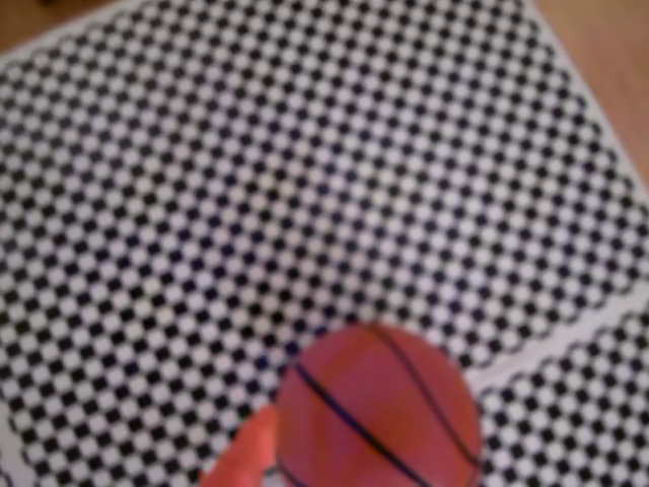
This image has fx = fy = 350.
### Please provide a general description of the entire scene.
The image shows a surface covered in a black-and-white checkered pattern, divided by plain white strips. An orange-red basketball with dark lines is at the bottom, with a reddish-orange finger-like shape beside it. Brownish areas are visible in the upper corners, and the picture is somewhat blurred.

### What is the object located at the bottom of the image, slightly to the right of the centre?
A basketball

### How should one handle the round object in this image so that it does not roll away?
Grip it securely from both sides

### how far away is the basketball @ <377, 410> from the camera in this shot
about 8.6 centimetres

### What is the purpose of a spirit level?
A spirit level is used to check whether a surface is horizontal or vertical.

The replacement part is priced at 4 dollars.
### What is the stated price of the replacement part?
The stated price of the replacement part is 4 dollars.

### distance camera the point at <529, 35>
about 16.8 centimetres

